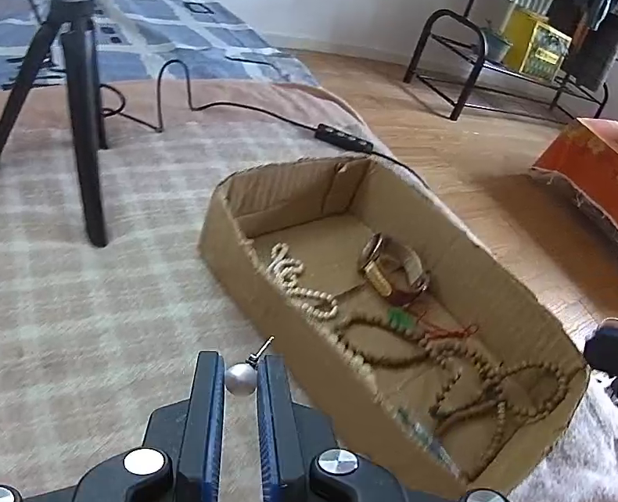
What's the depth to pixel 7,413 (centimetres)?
roughly 21.0 cm
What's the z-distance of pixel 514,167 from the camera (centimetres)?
roughly 168.2 cm
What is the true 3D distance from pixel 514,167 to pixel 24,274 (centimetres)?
roughly 173.4 cm
